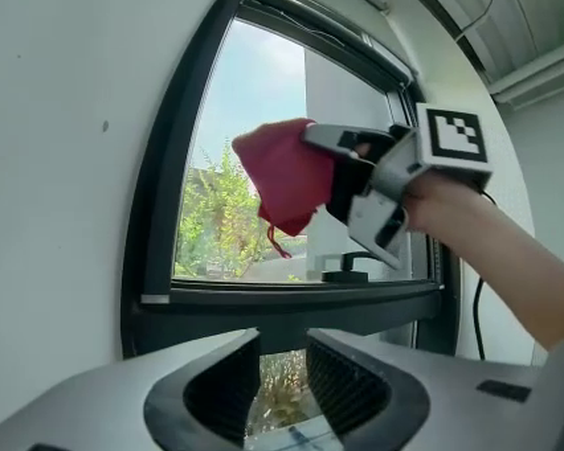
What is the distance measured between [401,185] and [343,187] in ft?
0.235

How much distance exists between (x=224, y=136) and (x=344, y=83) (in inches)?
20.63

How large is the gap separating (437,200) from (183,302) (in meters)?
0.279

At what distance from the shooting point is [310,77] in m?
0.527

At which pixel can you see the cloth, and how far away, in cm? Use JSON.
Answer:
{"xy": [282, 173], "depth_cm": 22.1}

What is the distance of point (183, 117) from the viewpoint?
0.245 m

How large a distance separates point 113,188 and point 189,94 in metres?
0.202

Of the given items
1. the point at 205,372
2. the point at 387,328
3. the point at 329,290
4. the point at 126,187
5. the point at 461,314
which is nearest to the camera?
the point at 205,372

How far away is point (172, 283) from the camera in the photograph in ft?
0.743

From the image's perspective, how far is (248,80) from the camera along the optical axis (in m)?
0.419

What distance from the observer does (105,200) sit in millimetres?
128

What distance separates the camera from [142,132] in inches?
6.71

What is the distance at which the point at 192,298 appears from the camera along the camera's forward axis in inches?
8.41

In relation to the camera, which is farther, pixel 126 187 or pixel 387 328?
pixel 387 328

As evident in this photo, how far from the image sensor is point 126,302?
0.584 feet

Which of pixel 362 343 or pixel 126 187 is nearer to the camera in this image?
pixel 362 343

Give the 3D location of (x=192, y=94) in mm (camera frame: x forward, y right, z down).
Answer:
(256, -133, -198)

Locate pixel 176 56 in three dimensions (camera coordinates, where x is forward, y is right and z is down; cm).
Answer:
(20.2, -13.8, -22.6)
